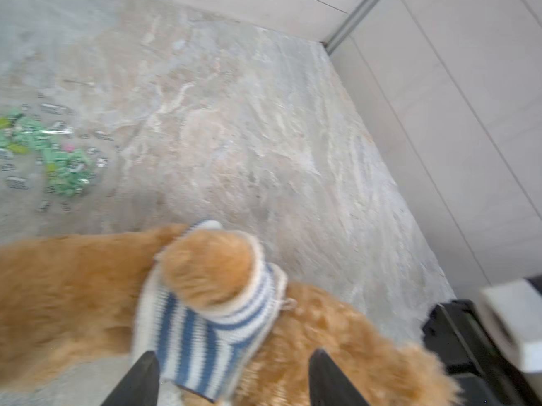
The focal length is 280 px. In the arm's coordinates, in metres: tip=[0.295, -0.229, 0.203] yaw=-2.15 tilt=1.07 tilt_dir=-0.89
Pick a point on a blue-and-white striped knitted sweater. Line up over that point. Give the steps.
Blue-and-white striped knitted sweater: pixel (206, 327)
Where the gripper would land: (167, 370)
Offset right in the picture ≈ 0.011 m
Offset up in the picture ≈ 0.017 m
Picture right, in the arm's axes = (cos(yaw), sin(yaw)) = (cos(-2.15), sin(-2.15)) = (-0.547, -0.837)
Picture up, in the arm's axes = (-sin(yaw), cos(yaw)) = (0.837, -0.547)
Move = offset right × picture right + offset up × picture up = 0.011 × (-0.547, -0.837) + 0.017 × (0.837, -0.547) = (0.008, -0.019) m
Goal = tip + move = (0.295, -0.229) + (0.008, -0.019) = (0.303, -0.248) m
Length of the move = √(0.008² + (-0.019)²) = 0.021 m
Lined up already (within 0.02 m)? 0.021 ≥ 0.02, so no
